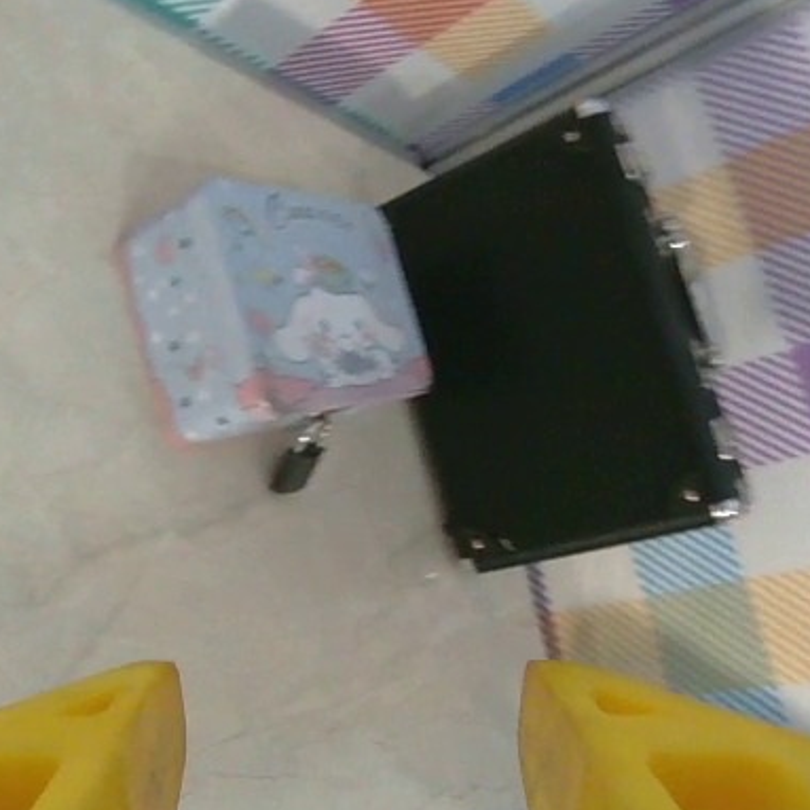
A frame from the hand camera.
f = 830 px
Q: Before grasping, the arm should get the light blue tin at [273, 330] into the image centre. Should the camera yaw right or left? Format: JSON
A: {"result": "left"}
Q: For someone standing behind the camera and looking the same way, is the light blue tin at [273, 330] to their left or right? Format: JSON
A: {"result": "left"}
